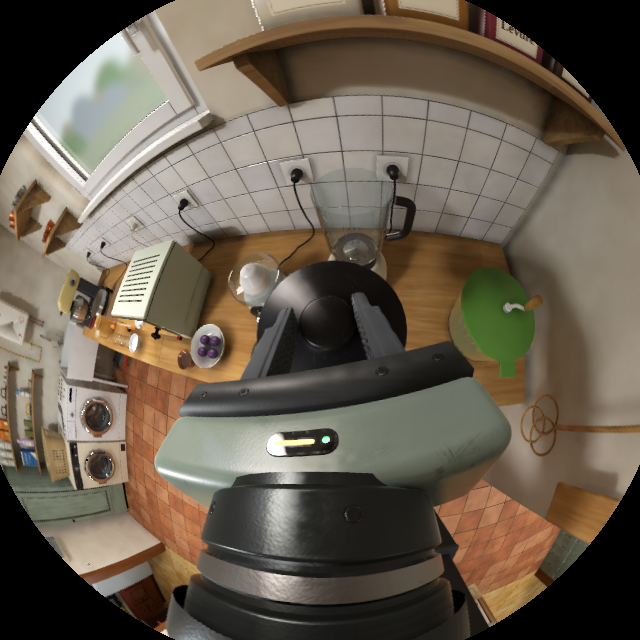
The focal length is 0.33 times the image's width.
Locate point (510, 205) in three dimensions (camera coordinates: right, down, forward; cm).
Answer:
(61.1, -36.7, 40.9)

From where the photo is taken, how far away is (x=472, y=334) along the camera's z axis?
382mm

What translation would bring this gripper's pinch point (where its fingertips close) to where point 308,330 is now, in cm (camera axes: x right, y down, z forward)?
(-1.4, 1.5, -0.4)

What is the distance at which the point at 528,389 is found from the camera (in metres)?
0.427

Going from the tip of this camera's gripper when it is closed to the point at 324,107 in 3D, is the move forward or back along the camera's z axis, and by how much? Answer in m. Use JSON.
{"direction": "forward", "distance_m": 0.115}

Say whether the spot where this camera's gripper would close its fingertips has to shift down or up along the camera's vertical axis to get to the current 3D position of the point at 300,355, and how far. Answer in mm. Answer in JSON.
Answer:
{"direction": "down", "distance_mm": 38}

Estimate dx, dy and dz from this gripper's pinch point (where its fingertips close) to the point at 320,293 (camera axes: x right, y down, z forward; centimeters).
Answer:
(-0.3, -2.0, 2.0)

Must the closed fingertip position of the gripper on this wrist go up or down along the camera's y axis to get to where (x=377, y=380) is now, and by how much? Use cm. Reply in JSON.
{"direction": "down", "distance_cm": 2.5}

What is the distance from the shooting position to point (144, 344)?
733mm

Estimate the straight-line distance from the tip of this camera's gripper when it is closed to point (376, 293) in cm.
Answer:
5.4

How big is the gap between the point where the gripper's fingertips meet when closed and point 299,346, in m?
0.039

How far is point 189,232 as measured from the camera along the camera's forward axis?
771mm

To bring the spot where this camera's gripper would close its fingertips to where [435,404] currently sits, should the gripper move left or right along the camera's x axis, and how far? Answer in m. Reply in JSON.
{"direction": "right", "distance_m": 0.027}

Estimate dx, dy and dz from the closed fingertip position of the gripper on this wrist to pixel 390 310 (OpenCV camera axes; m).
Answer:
(0.061, -0.003, 0.003)

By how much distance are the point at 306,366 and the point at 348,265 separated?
0.358ft

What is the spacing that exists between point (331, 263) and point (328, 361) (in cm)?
10.1

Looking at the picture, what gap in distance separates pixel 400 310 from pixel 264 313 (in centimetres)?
13.4

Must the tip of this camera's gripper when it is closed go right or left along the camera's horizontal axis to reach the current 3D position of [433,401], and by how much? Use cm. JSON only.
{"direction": "right", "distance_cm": 2.6}

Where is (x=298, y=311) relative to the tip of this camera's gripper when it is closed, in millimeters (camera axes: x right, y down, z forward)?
(-25, -2, 18)

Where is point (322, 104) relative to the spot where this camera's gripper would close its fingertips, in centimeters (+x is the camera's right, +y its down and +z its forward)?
(0.2, -46.8, 10.7)
